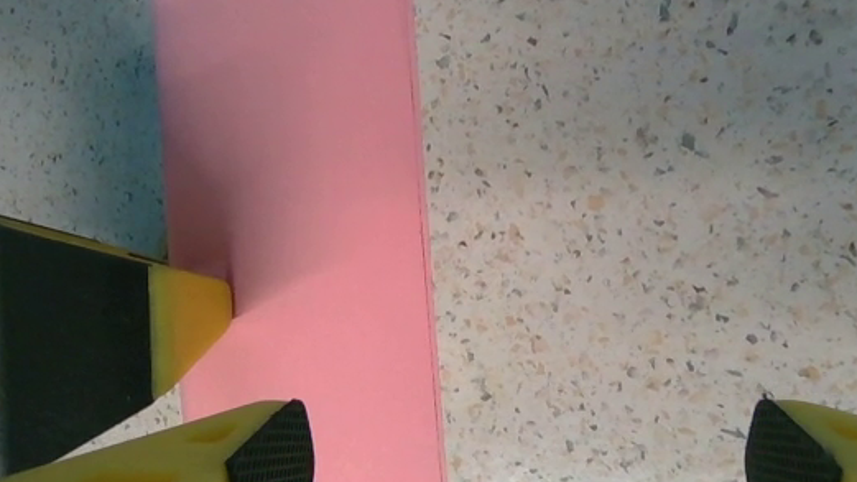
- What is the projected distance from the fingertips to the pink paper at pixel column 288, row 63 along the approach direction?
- Roughly 0.135 m.
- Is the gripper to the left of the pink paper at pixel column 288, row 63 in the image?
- no
